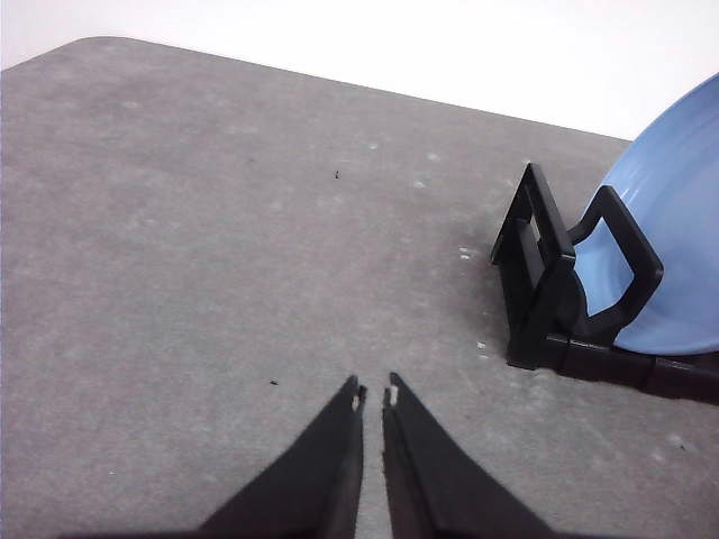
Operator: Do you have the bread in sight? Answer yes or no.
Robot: No
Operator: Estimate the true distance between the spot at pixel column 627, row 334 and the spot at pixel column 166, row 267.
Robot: Around 27.4 cm
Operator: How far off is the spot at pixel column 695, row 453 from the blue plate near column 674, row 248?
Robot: Around 12.2 cm
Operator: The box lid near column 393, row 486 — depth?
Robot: I can't see the box lid here.
